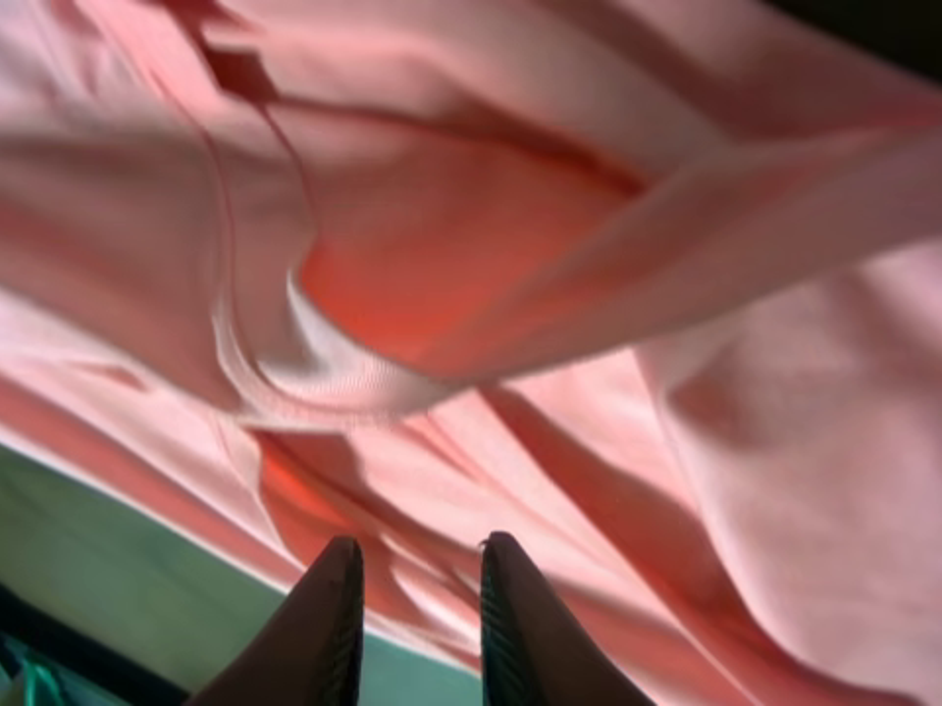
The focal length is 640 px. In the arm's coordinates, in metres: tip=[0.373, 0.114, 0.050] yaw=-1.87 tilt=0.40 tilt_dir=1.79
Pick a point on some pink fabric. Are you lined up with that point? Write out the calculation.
Pink fabric: at (409, 273)
Spot straight below the gripper: (512, 373)
Offset right in the image ≈ -0.022 m
Offset up in the image ≈ 0.021 m
Image right, in the arm's axes = (cos(yaw), sin(yaw)) = (cos(-1.87), sin(-1.87)) = (-0.295, -0.956)
Image up, in the arm's axes = (-sin(yaw), cos(yaw)) = (0.956, -0.295)
Move = offset right × image right + offset up × image up = -0.022 × (-0.295, -0.956) + 0.021 × (0.956, -0.295) = (0.027, 0.015) m
Target = tip + move = (0.373, 0.114) + (0.027, 0.015) = (0.400, 0.129) m
Distance to move = √(0.027² + 0.015²) = 0.031 m
Lined up (within 0.02 m)? 0.031 ≥ 0.02, so no
